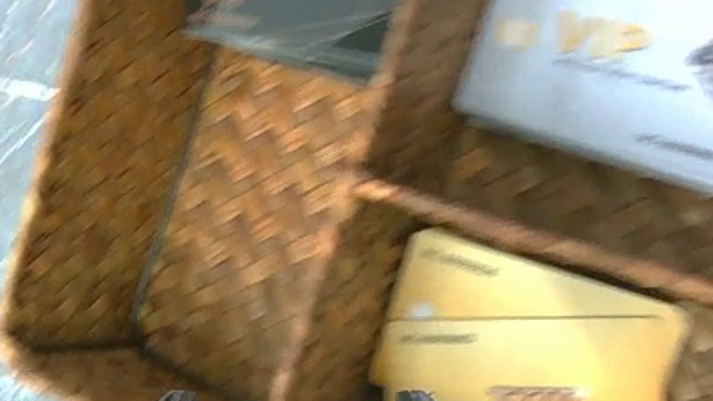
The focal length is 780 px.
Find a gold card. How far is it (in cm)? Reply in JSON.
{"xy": [462, 280], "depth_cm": 25.2}
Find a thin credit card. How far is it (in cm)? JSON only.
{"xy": [634, 55], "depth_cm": 22.8}
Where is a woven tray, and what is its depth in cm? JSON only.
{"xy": [240, 185], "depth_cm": 30.8}
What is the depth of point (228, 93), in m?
0.310
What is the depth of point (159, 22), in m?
0.280
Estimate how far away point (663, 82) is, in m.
0.225
